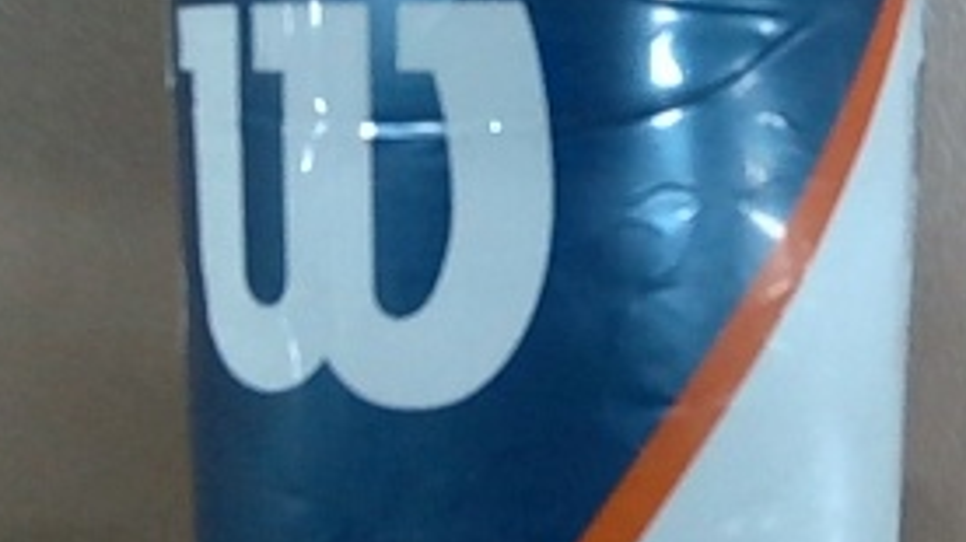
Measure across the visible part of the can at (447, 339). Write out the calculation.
Physical size ≈ 5.7 cm
Edges: (190, 339), (904, 339)
Size in pixels = 904 − 190 = 714 px
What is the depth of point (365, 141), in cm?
9.5
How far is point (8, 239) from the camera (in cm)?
17.7
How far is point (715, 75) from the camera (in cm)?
9.4
